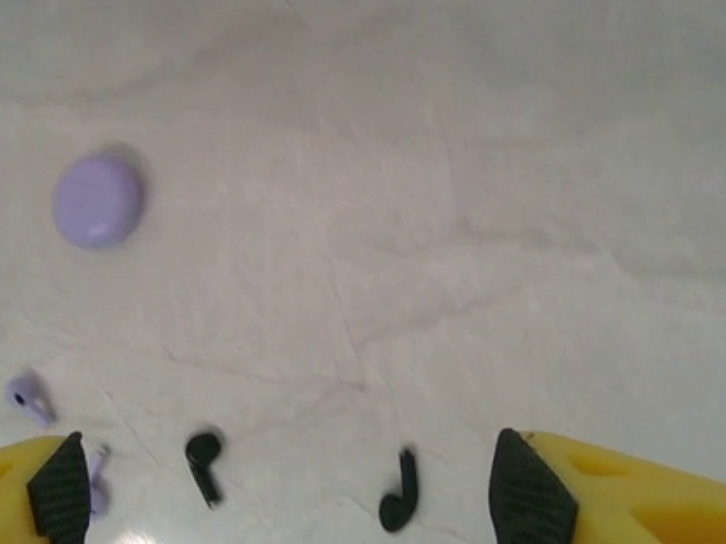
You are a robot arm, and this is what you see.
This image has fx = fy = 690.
1. My camera shows the black earbud at <396, 509>; should I move up or down in this frame to point straight at it?
down
2. Moving forward 3.1 inches along where it's aimed, does the hand stay short of the black earbud at <396, 509>? True or false?
true
3. Should the hand be moved left or right to match up with the black earbud at <396, 509>?
right
